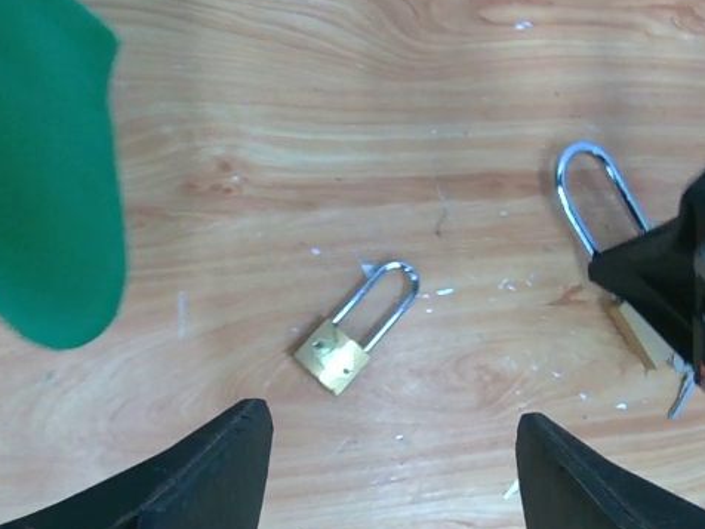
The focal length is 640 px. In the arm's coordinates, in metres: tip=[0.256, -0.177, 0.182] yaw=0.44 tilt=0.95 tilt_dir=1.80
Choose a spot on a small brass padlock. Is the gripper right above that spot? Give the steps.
Small brass padlock: at (333, 354)
Where the gripper would land: (291, 393)
Offset right in the image: about 0.019 m
Offset up in the image: about 0.019 m
Image right, in the arm's axes = (cos(yaw), sin(yaw)) = (cos(0.44), sin(0.44)) = (0.905, 0.426)
Image up, in the arm's axes = (-sin(yaw), cos(yaw)) = (-0.426, 0.905)
Move = offset right * image right + offset up * image up = 0.019 * (0.905, 0.426) + 0.019 * (-0.426, 0.905) = (0.009, 0.025) m
Target = tip + move = (0.256, -0.177) + (0.009, 0.025) = (0.265, -0.152) m
Distance to move = sqrt(0.009^2 + 0.025^2) = 0.027 m
Lined up (within 0.02 m)? 0.027 >= 0.02, so no
